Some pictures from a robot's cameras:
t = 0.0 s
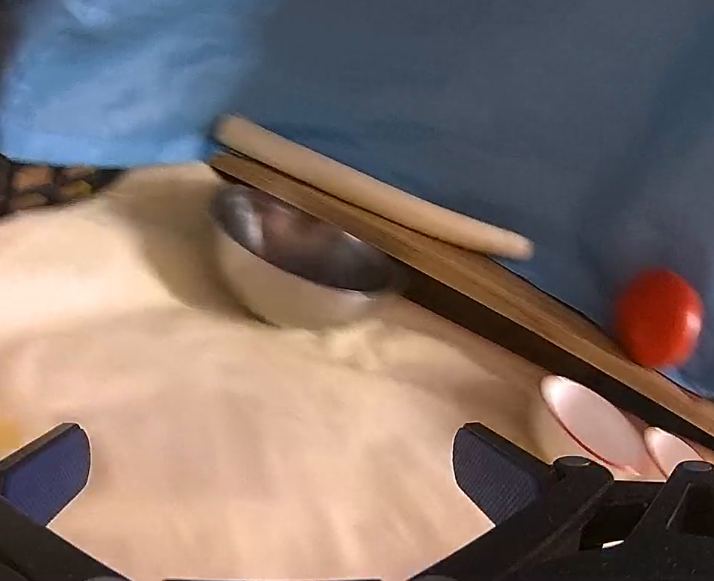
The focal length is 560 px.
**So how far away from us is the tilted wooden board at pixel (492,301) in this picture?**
Around 36.6 centimetres

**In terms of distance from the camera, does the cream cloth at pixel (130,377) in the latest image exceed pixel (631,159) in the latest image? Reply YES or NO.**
NO

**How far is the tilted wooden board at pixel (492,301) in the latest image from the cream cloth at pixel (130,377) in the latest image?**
Around 23.6 centimetres

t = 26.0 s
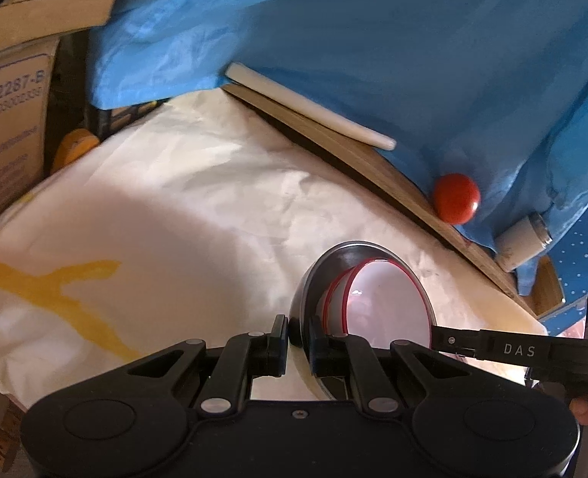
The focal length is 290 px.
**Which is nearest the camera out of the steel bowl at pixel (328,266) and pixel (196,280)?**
The steel bowl at pixel (328,266)

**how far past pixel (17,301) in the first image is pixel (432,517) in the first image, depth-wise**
Around 4.0 centimetres

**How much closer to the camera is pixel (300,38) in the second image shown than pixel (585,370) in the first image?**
13.5 centimetres

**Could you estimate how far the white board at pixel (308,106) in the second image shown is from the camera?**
Around 31.1 centimetres

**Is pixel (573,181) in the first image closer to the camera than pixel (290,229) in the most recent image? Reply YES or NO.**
NO

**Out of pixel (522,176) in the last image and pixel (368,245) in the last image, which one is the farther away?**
Pixel (522,176) in the last image

